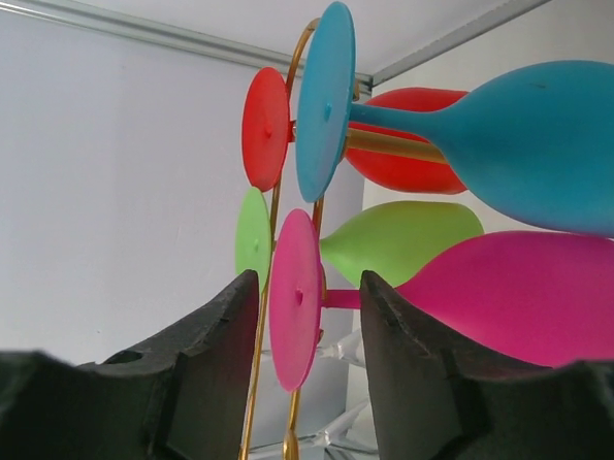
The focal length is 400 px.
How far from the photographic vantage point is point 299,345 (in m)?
0.161

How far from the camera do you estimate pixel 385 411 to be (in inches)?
3.53

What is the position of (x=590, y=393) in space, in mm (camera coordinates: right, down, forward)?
(23, 13, 32)

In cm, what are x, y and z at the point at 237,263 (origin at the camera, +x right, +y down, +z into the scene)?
(-4.9, 2.4, 28.5)

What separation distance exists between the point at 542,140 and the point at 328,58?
0.291ft

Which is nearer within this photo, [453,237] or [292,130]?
[292,130]

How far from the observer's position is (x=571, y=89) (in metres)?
0.153

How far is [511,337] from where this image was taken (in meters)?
0.172

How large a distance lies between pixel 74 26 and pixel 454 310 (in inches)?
28.11

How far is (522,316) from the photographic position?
6.73 inches

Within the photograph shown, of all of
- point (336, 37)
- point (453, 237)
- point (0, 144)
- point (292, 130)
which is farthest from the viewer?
point (0, 144)

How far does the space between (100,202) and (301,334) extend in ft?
1.985

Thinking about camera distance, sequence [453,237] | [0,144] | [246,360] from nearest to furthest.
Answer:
1. [246,360]
2. [453,237]
3. [0,144]

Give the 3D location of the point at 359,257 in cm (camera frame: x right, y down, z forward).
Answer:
(3.6, 1.9, 27.3)

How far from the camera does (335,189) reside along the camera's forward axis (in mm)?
820

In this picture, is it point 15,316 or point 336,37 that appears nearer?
point 336,37

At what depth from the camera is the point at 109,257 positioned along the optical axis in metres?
0.668

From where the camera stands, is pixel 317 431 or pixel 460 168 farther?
pixel 317 431

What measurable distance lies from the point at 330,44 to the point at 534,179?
0.317 feet

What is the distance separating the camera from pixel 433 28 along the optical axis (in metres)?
0.594

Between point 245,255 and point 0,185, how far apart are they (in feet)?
1.760

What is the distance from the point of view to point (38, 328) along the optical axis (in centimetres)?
63.4

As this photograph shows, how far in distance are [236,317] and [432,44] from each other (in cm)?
64.8
